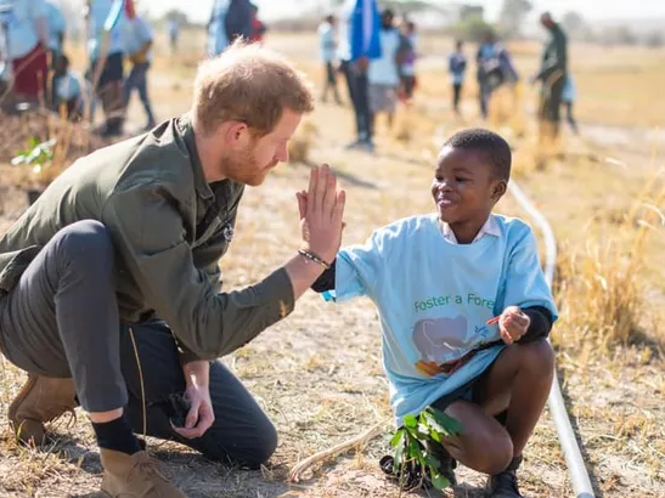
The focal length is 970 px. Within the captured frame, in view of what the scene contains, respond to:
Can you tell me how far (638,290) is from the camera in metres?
4.79

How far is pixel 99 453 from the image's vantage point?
9.79 feet

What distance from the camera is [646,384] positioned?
4083mm

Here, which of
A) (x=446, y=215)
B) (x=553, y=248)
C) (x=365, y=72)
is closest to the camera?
(x=446, y=215)

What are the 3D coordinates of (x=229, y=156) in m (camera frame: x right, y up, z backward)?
(-0.27, 0.25, -2.57)

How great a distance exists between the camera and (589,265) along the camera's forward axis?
4685 millimetres

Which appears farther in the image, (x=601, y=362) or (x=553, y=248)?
(x=553, y=248)

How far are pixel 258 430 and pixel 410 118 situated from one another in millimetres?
10582

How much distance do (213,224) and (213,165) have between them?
0.24 metres

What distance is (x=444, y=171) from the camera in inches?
115

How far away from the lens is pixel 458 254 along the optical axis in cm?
290

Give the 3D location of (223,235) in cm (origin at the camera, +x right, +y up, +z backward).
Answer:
(-32, 4, -289)

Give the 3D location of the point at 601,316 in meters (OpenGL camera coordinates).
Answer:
(1.25, -0.31, -4.52)

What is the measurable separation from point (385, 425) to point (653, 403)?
3.85 ft

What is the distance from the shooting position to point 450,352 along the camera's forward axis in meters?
2.92

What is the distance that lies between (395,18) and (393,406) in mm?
12288

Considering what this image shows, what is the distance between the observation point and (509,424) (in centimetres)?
282

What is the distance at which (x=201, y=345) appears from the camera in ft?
8.18

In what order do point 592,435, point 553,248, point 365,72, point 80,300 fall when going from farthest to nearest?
point 365,72 → point 553,248 → point 592,435 → point 80,300

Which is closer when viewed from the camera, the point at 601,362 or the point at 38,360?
the point at 38,360

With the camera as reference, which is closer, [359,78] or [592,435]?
[592,435]

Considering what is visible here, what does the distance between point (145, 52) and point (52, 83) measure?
1.69 m

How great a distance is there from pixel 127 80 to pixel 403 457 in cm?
781
